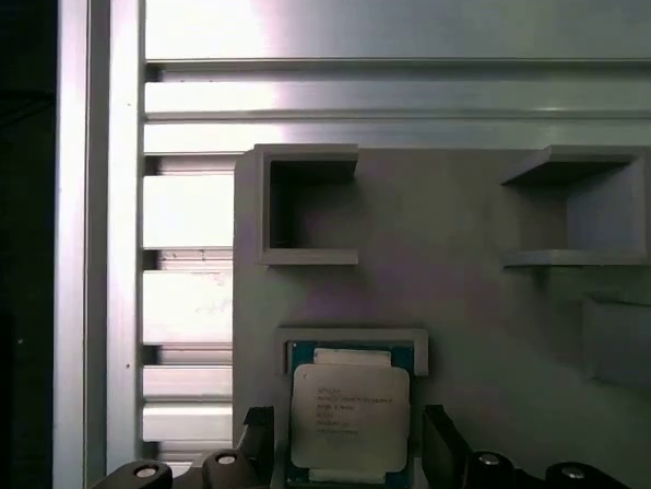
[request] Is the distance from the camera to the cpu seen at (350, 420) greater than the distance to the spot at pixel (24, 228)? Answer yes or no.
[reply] no
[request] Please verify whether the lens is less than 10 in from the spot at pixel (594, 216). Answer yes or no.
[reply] yes
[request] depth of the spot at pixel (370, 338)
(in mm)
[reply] 162 mm
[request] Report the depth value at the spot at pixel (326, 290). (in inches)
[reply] 6.9 in
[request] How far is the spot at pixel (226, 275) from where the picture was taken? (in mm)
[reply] 181 mm
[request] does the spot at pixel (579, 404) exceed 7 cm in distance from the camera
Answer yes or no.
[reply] yes
